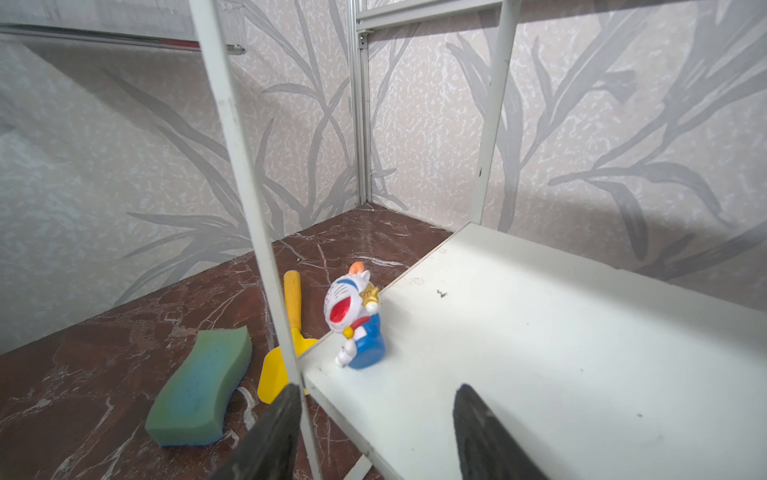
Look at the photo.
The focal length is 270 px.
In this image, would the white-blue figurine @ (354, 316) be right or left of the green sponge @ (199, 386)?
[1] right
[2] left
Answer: [1] right
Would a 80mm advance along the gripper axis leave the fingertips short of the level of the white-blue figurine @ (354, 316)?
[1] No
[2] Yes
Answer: [1] No
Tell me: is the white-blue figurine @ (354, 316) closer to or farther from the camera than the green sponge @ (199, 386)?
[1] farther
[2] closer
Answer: [2] closer
